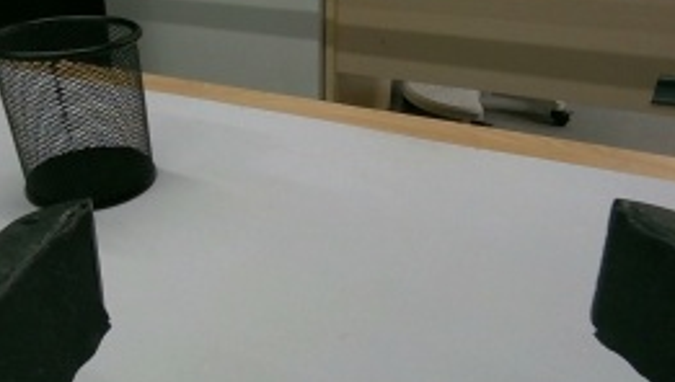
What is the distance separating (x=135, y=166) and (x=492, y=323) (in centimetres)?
22.4

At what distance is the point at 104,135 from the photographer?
12.44 inches

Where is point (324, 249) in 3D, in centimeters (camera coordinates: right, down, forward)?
(-0.7, 3.1, 30.1)

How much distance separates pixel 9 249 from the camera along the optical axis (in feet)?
0.243

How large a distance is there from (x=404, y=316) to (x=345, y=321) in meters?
0.027

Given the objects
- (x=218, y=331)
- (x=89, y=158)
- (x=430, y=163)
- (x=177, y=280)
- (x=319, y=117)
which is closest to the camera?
(x=218, y=331)

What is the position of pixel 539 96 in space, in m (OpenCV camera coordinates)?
(0.494, -0.233, 1.422)

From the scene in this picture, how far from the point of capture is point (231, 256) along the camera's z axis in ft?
0.958

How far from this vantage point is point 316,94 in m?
1.616

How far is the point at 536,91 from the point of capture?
141.9 centimetres

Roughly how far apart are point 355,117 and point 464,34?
3.305 ft

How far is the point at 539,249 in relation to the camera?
0.307 metres

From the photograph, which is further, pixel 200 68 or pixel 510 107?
pixel 510 107

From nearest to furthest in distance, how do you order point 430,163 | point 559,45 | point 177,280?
point 177,280 → point 430,163 → point 559,45

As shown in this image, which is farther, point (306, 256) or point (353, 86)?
point (353, 86)

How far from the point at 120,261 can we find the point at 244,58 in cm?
144.2

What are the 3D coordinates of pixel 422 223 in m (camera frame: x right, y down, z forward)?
(0.048, 0.019, 0.327)

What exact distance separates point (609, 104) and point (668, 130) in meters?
0.791

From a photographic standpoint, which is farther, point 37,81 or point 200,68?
point 200,68

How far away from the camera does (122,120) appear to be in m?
0.321

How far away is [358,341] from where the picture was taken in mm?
241

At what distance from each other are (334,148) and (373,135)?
0.131 ft

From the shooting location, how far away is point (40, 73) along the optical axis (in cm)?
28.5
